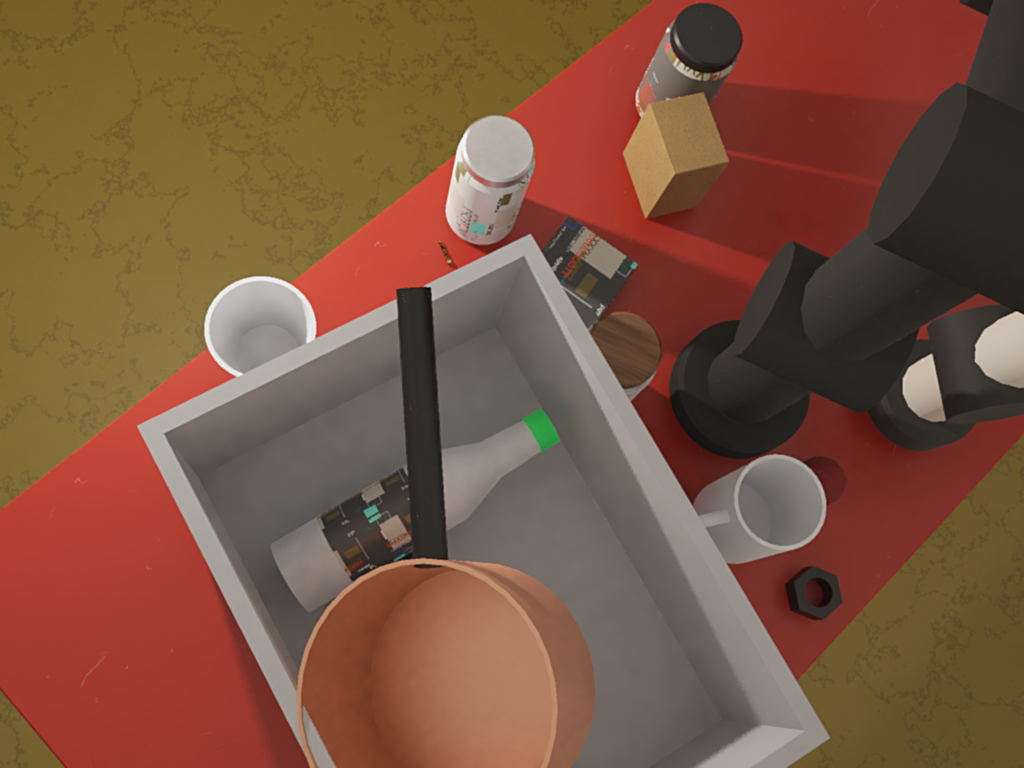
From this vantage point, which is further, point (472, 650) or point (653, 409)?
point (653, 409)

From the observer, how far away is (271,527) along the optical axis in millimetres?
863

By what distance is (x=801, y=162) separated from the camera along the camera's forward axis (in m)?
1.020

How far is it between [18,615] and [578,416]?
1.488ft

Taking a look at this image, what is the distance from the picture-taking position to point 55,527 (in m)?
0.843

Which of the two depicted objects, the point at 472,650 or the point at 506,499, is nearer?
the point at 472,650

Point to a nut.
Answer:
[826, 587]

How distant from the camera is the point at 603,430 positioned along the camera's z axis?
31.44 inches

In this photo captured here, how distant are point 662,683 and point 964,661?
1.064 meters

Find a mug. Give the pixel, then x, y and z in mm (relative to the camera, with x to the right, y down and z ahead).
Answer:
(765,507), at (217, 106, 924)

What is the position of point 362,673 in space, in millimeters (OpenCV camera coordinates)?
(-103, 200, 747)

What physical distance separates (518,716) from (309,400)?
284 millimetres

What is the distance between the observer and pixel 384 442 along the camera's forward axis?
893mm

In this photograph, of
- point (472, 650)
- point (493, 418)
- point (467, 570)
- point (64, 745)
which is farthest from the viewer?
point (493, 418)

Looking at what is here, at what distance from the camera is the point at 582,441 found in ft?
2.821

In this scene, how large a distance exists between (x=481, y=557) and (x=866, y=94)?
0.586 m

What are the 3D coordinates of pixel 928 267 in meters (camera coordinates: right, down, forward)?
(0.215, -0.060, 0.559)

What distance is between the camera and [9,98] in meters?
1.743

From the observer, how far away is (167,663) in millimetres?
829
